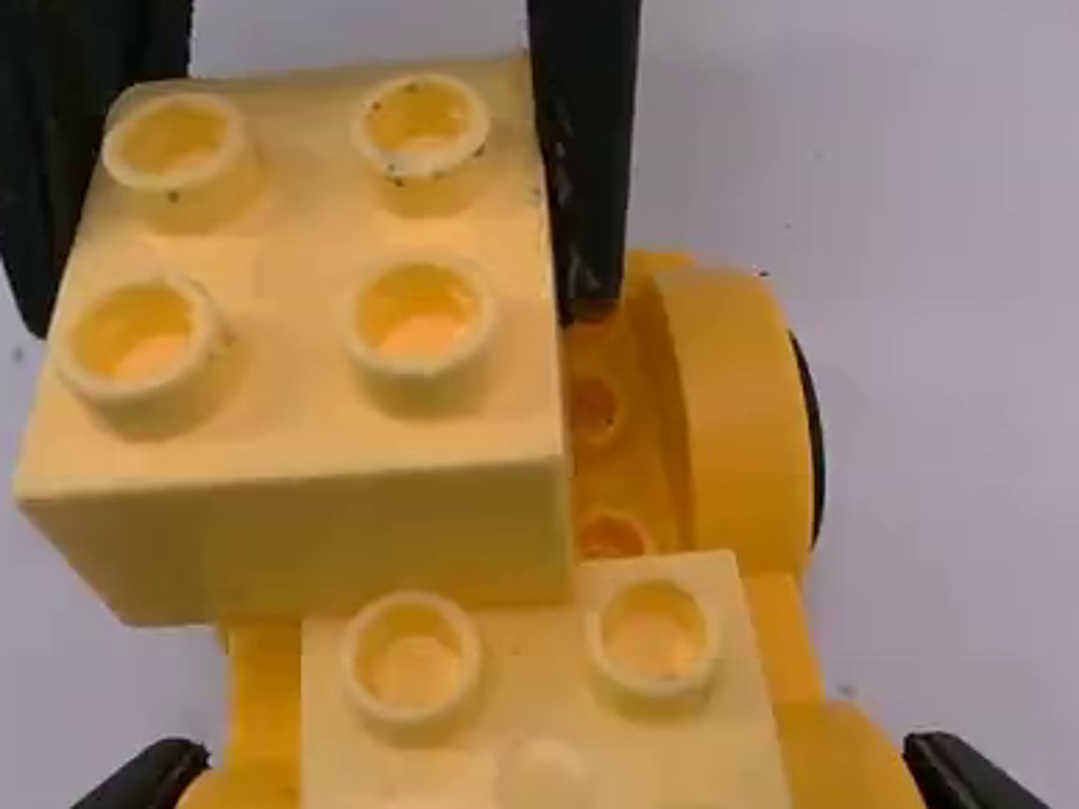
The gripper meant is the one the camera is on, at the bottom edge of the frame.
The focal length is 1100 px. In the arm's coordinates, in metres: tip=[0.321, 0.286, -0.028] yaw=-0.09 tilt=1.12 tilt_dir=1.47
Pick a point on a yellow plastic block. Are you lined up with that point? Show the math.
Yellow plastic block: at (299, 408)
Where the gripper would land if lowered vertically: (569, 802)
Gap right in the image ≈ -0.018 m
Gap up in the image ≈ 0.009 m
Image right, in the arm's axes = (cos(yaw), sin(yaw)) = (cos(-0.09), sin(-0.09)) = (0.996, -0.090)
Image up, in the arm's axes = (-sin(yaw), cos(yaw)) = (0.090, 0.996)
Move = gap right × image right + gap up × image up = -0.018 × (0.996, -0.090) + 0.009 × (0.090, 0.996) = (-0.017, 0.011) m
Target = tip + move = (0.321, 0.286) + (-0.017, 0.011) = (0.304, 0.297) m
Distance to move = √((-0.017)² + 0.011²) = 0.02025 m
Lined up (within 0.02 m)? 0.02025 ≥ 0.02, so no
